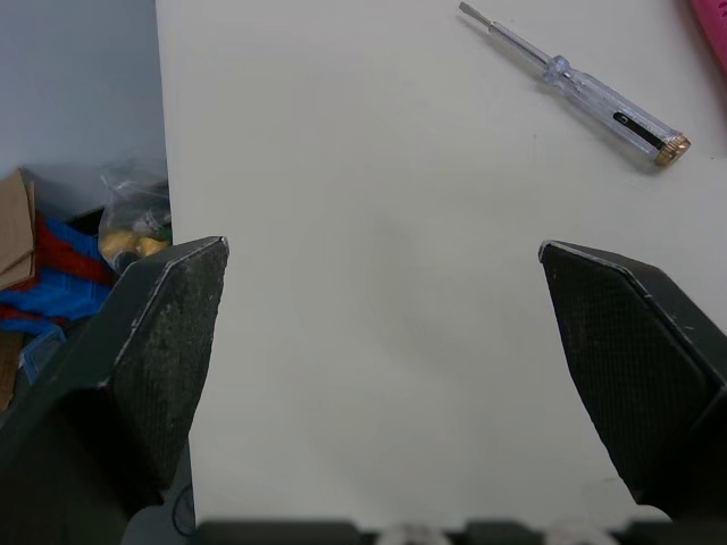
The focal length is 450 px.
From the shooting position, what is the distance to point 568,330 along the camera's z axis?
0.091m

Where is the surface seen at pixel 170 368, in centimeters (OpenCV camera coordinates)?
(-3.0, 1.5, 6.9)

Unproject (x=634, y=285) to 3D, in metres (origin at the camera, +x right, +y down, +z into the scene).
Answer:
(0.042, 0.002, 0.069)

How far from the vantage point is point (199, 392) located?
0.081 m

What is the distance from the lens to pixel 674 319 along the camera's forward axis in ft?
0.205

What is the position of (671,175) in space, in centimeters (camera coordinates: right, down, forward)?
(12.5, -3.9, 17.9)

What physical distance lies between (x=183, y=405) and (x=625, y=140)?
0.663 feet

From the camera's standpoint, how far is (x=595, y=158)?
0.193 meters

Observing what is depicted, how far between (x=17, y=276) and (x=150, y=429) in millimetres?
1000

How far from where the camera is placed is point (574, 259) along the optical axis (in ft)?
0.289

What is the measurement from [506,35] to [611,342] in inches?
8.41

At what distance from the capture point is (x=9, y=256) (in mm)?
853

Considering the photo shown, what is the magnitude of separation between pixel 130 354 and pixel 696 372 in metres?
0.073

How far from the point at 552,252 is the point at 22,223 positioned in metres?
1.051

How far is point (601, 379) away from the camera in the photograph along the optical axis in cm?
7.7

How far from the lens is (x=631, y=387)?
0.069 metres

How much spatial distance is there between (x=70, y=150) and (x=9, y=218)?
0.187 metres

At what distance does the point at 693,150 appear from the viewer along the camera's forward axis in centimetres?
18.1
